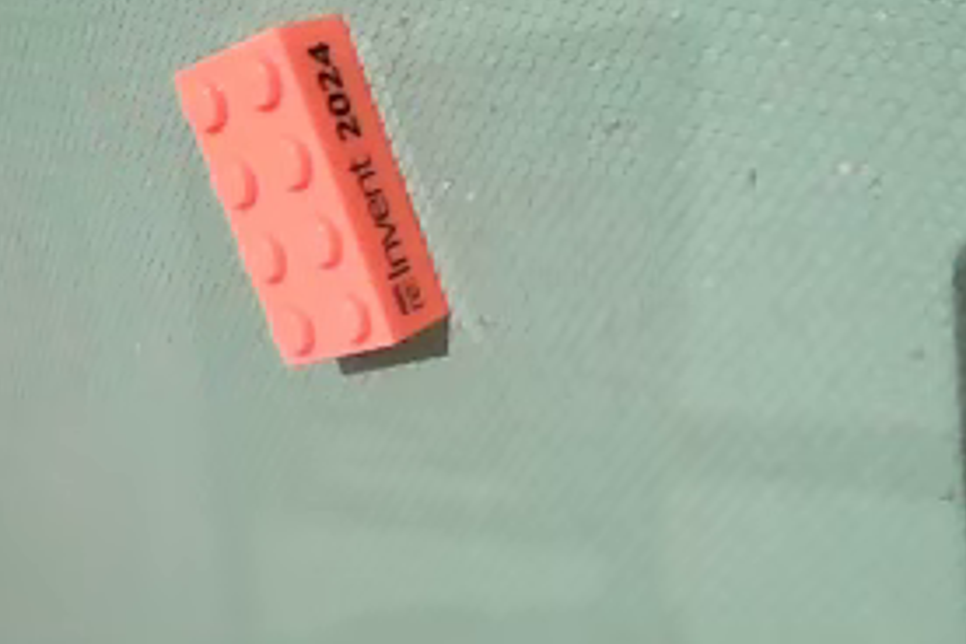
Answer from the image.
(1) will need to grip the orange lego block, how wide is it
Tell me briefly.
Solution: I'd put it at 2.0 cm.
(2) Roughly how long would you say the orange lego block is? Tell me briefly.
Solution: close to 3.5 cm
